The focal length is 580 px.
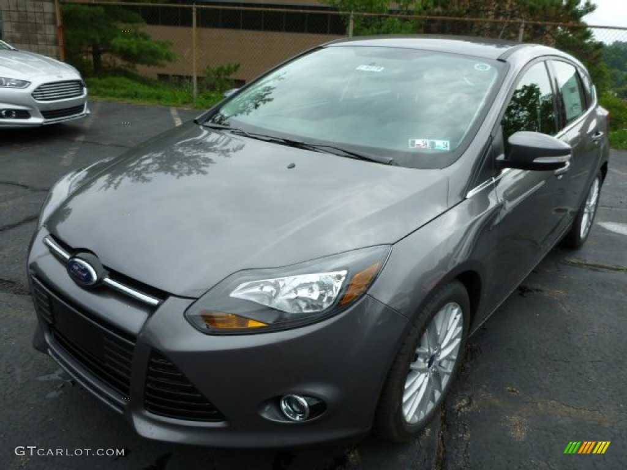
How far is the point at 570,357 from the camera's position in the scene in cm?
308

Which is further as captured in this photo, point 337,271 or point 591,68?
point 591,68

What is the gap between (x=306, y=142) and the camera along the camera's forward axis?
2795 mm

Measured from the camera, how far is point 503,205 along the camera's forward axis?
8.73ft

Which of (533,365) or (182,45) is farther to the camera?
(182,45)

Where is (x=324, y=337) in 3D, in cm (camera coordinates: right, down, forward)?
(3, 33, 184)

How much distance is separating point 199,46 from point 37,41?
1528cm

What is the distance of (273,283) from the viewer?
6.19 feet

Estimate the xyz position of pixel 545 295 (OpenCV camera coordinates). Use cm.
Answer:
(152, 40, 378)

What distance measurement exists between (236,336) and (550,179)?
7.20 ft

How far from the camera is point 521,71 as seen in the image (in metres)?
3.06

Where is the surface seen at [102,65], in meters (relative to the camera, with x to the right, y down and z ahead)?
(-5.69, -4.57, 15.53)

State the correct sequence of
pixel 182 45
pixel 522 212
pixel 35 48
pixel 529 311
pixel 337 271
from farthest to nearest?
1. pixel 182 45
2. pixel 35 48
3. pixel 529 311
4. pixel 522 212
5. pixel 337 271

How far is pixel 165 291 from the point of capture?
1881 millimetres

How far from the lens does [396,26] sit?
12.2m

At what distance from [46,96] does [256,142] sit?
537 cm

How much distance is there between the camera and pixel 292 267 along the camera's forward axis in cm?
192

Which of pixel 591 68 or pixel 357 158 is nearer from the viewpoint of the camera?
pixel 357 158

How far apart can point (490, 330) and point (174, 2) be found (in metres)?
26.1

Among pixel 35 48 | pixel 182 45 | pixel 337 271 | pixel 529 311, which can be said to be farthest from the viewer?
pixel 182 45

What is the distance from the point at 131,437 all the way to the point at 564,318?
257 centimetres

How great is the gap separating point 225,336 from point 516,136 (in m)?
1.65

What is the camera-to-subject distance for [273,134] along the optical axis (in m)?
2.92
